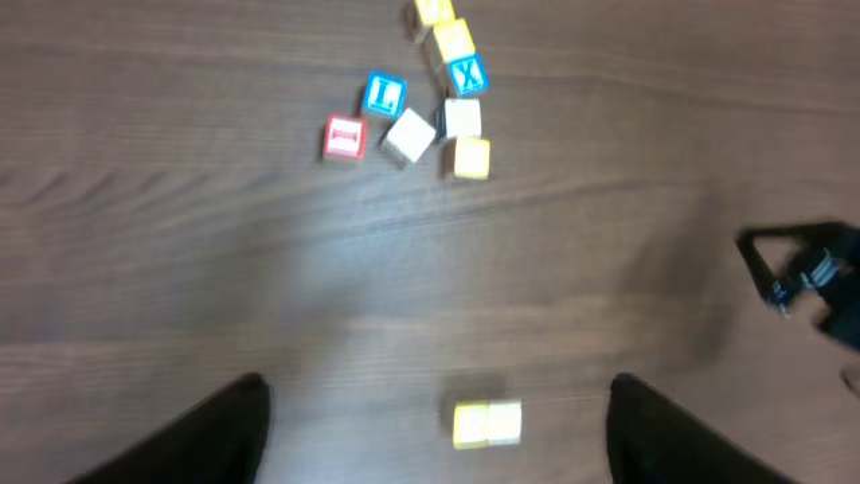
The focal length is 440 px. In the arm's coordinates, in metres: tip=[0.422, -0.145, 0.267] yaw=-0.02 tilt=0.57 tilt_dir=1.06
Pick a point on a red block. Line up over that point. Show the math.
Red block: pixel (344, 127)
Going straight down, the gripper lands at: (333, 296)
Offset right in the picture ~ 0.003 m
Offset up in the picture ~ 0.131 m
Picture right, in the arm's axes = (cos(yaw), sin(yaw)) = (cos(-0.02), sin(-0.02)) = (1.000, -0.020)
Picture up, in the arm's axes = (-sin(yaw), cos(yaw)) = (0.020, 1.000)
Move = offset right * picture right + offset up * picture up = 0.003 * (1.000, -0.020) + 0.131 * (0.020, 1.000) = (0.006, 0.131) m
Target = tip + move = (0.422, -0.145) + (0.006, 0.131) = (0.428, -0.014) m
Length of the move = sqrt(0.006**2 + 0.131**2) = 0.131 m
Lined up to begin with (within 0.02 m)? 0.131 >= 0.02, so no
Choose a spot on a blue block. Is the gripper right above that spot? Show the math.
Blue block: pixel (466, 73)
Going straight down, the gripper lands at: (333, 296)
Offset right in the picture ~ 0.102 m
Offset up in the picture ~ 0.185 m
Picture right, in the arm's axes = (cos(yaw), sin(yaw)) = (cos(-0.02), sin(-0.02)) = (1.000, -0.020)
Picture up, in the arm's axes = (-sin(yaw), cos(yaw)) = (0.020, 1.000)
Move = offset right * picture right + offset up * picture up = 0.102 * (1.000, -0.020) + 0.185 * (0.020, 1.000) = (0.106, 0.183) m
Target = tip + move = (0.422, -0.145) + (0.106, 0.183) = (0.528, 0.038) m
Length of the move = sqrt(0.106**2 + 0.183**2) = 0.211 m
Lined up (within 0.02 m)? 0.211 >= 0.02, so no
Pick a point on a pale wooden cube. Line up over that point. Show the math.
Pale wooden cube: pixel (458, 123)
Going straight down, the gripper lands at: (333, 296)
Offset right in the picture ~ 0.096 m
Offset up in the picture ~ 0.143 m
Picture right, in the arm's axes = (cos(yaw), sin(yaw)) = (cos(-0.02), sin(-0.02)) = (1.000, -0.020)
Picture up, in the arm's axes = (-sin(yaw), cos(yaw)) = (0.020, 1.000)
Move = offset right * picture right + offset up * picture up = 0.096 * (1.000, -0.020) + 0.143 * (0.020, 1.000) = (0.099, 0.141) m
Target = tip + move = (0.422, -0.145) + (0.099, 0.141) = (0.521, -0.004) m
Length of the move = sqrt(0.099**2 + 0.141**2) = 0.172 m
Lined up to begin with (within 0.02 m)? 0.172 >= 0.02, so no
